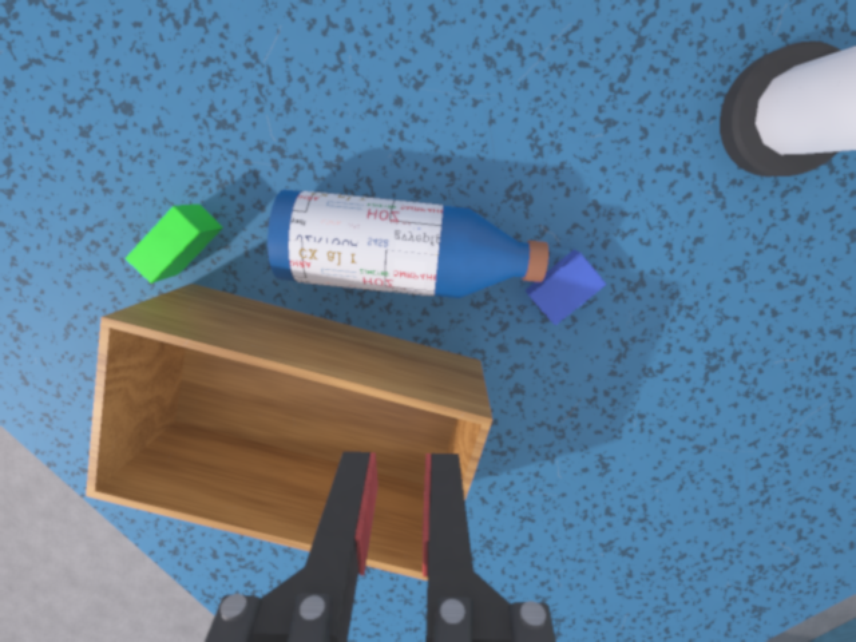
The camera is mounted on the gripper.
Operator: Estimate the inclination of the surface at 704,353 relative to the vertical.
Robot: 90°.
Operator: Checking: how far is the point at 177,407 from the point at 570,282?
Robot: 14 inches.
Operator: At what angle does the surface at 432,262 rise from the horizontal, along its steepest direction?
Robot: 7°.
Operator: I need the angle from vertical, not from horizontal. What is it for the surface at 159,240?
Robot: 90°.
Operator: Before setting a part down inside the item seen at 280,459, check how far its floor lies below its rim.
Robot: 4 inches.
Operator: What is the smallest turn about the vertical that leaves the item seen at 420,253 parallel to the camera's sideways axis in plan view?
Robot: 6°.
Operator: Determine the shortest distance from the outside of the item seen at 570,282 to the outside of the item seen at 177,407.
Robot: 3 inches.
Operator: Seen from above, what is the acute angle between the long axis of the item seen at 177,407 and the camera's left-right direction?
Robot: 15°.
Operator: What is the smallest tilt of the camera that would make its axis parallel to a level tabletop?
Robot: 74°.
